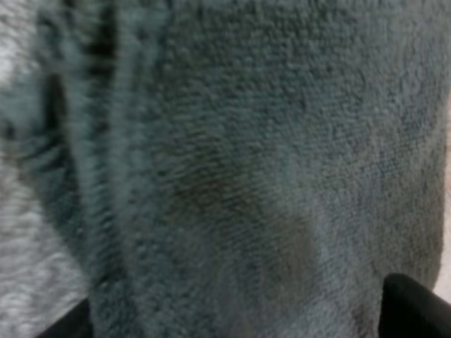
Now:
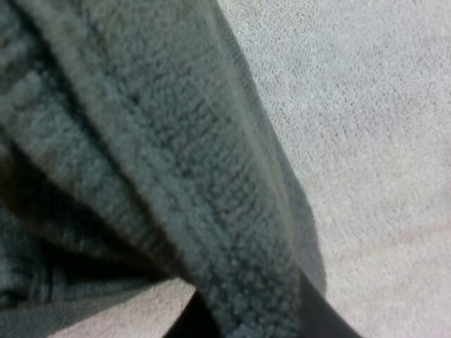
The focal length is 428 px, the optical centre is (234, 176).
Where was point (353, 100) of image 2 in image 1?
out of view
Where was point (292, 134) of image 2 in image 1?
out of view
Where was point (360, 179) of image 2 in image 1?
out of view
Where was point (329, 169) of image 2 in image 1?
out of view
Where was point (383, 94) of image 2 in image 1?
out of view
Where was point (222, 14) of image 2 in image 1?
out of view
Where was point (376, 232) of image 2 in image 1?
out of view
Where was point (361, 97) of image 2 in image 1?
out of view
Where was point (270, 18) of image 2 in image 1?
out of view
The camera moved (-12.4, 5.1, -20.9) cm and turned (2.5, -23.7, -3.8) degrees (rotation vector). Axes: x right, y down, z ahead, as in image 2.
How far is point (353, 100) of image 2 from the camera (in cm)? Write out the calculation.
Same point in image 1: out of view, so can't triangulate
Depth ≈ 28.4 cm
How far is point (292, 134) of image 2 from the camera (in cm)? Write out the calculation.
Same point in image 1: out of view, so can't triangulate
Depth ≈ 27.4 cm
